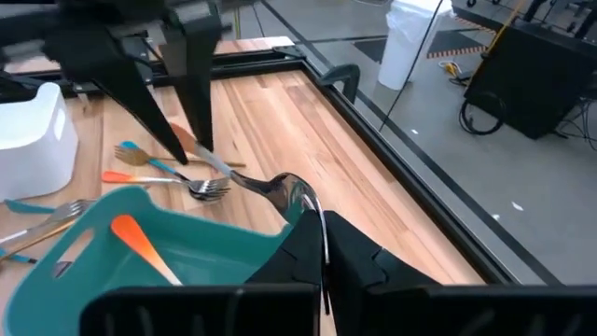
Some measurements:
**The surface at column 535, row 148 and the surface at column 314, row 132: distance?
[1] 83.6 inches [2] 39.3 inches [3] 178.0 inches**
1

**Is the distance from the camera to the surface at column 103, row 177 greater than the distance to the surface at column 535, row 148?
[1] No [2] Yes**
1

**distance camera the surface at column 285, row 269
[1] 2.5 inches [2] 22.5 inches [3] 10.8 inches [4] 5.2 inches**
1

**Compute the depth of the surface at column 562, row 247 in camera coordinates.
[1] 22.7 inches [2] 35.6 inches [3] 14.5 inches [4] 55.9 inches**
4

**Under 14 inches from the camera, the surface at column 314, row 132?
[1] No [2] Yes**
1

